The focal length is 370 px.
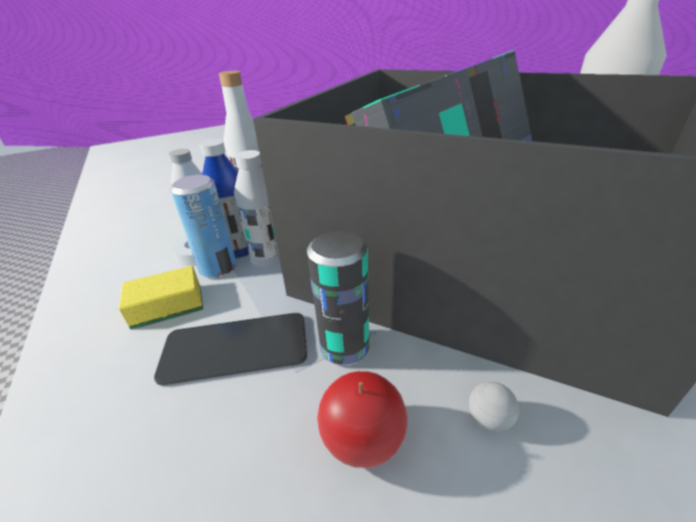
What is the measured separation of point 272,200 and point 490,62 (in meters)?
0.291

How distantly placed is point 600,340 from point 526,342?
5.7cm

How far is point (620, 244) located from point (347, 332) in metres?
0.226

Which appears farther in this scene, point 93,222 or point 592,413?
point 93,222

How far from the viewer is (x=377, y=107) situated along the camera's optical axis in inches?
13.82

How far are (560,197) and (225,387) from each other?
338mm

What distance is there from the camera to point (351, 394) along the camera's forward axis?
0.275m

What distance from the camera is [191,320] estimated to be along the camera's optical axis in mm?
445

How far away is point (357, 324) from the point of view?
0.346 m

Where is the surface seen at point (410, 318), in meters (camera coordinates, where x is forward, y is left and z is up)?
(0.394, -0.067, -0.062)

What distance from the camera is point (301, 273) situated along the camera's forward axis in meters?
0.437

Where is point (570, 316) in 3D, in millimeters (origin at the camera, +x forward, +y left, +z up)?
(308, -186, -47)

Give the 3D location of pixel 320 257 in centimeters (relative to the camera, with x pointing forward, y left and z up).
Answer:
(30.6, 2.3, 0.3)

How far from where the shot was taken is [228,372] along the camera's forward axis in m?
0.371

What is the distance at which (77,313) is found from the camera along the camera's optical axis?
1.527 ft

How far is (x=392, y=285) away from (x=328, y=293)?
8.7 cm

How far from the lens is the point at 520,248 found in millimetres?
297

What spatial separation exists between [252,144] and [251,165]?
0.135 meters

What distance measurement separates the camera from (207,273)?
1.650 feet
